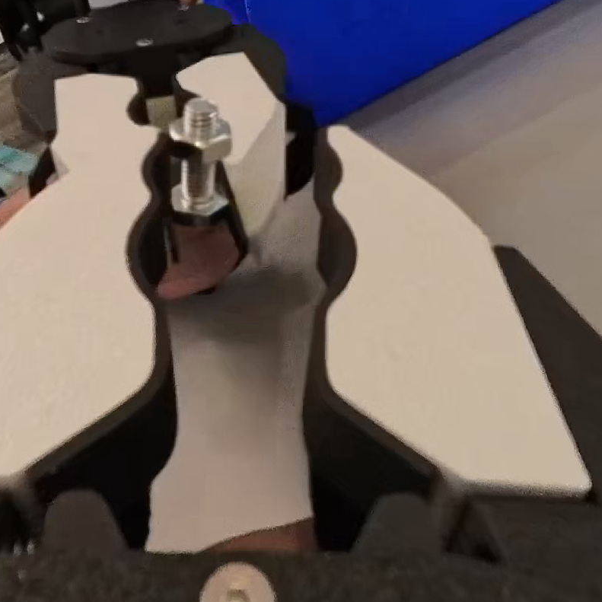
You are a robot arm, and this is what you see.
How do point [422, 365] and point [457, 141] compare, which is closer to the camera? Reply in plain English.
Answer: Closer: point [422, 365]
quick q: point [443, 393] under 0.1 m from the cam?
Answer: Yep.
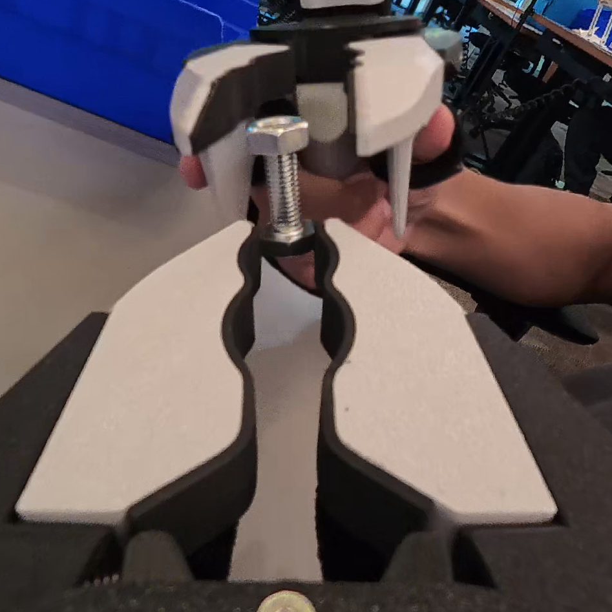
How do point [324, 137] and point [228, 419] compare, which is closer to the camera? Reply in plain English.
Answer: Closer: point [228, 419]
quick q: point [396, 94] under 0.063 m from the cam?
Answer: Nope.
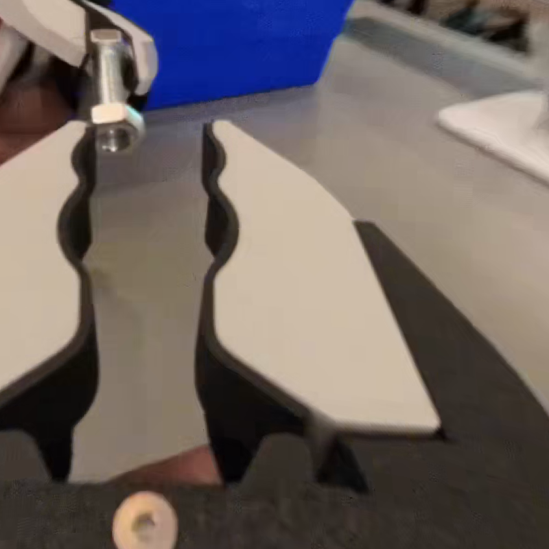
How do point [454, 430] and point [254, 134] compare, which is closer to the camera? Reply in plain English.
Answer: Closer: point [454, 430]
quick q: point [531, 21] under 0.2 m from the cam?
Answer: Nope.
